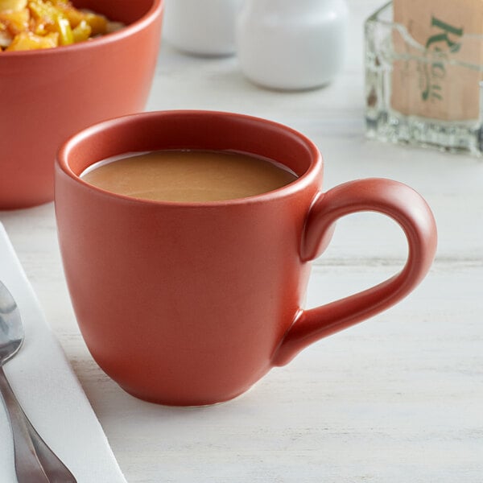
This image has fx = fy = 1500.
The depth of the mug base seen at column 184, row 402 is 20.4 in.
Taking its longest dimension, the creamy coffee surface seen at column 189, row 175 measures about 2.9 in.
In reality, between the mug handle seen at column 373, row 295 and the mug base seen at column 184, row 402, the bigger object is the mug handle.
The photo places the red mug seen at column 213, row 259 at a depth of 18.8 in.
The estimated length of the mug rim seen at column 157, row 114 is 3.5 in.
The mug handle seen at column 373, row 295 appears at a camera distance of 19.7 in.
Width-wise, the mug handle seen at column 373, row 295 comes in at 1.6 in.
